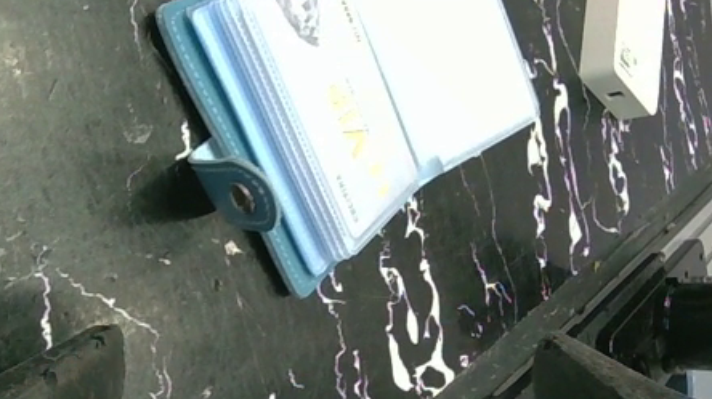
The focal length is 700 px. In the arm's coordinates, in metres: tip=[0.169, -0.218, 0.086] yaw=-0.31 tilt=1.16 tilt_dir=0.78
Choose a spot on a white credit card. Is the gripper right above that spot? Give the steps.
White credit card: pixel (300, 7)
Where the gripper would land: (137, 334)
Gap right in the image ≈ 0.046 m
Gap up in the image ≈ 0.108 m
Image right, in the arm's axes = (cos(yaw), sin(yaw)) = (cos(-0.31), sin(-0.31)) = (0.952, -0.305)
Image up, in the arm's axes = (-sin(yaw), cos(yaw)) = (0.305, 0.952)
Move = gap right × image right + gap up × image up = 0.046 × (0.952, -0.305) + 0.108 × (0.305, 0.952) = (0.077, 0.089) m
New position = tip + move = (0.169, -0.218) + (0.077, 0.089) = (0.246, -0.129) m
Distance to move = √(0.077² + 0.089²) = 0.118 m
Lined up (within 0.02 m)? 0.118 ≥ 0.02, so no
